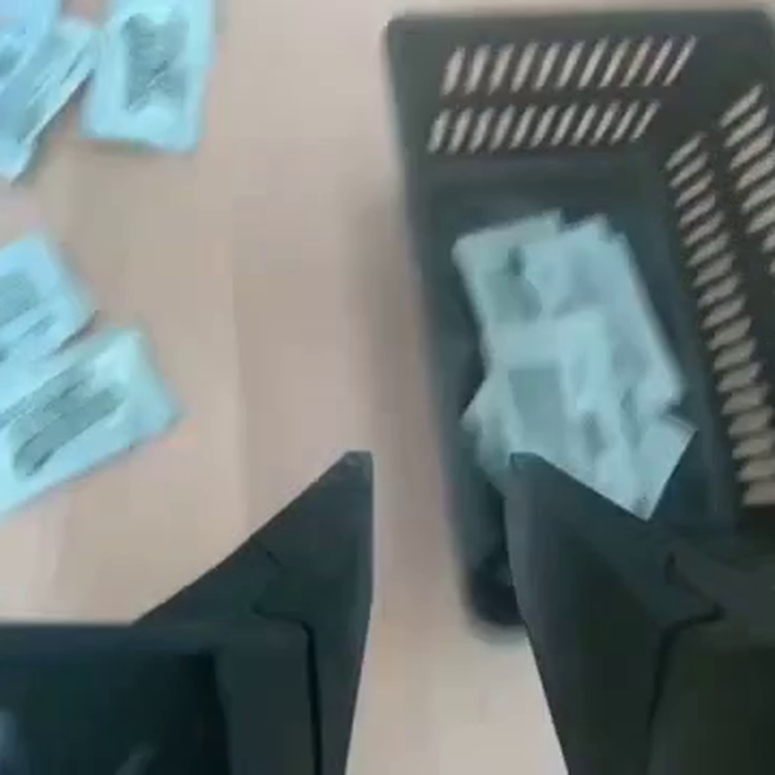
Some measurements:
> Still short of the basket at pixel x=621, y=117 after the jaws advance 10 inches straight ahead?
No
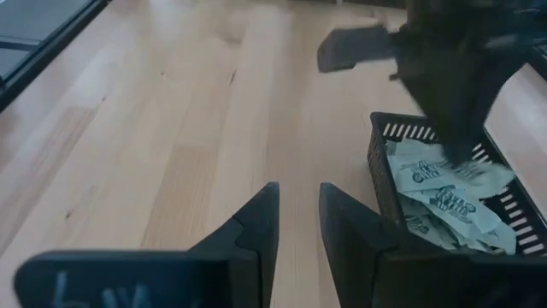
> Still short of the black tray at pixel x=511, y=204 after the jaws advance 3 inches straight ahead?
Yes
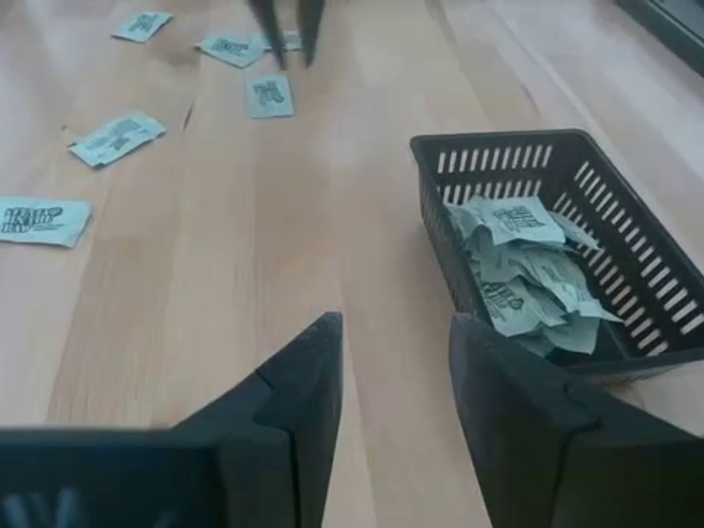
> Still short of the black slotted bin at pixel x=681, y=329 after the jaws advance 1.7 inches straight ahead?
Yes
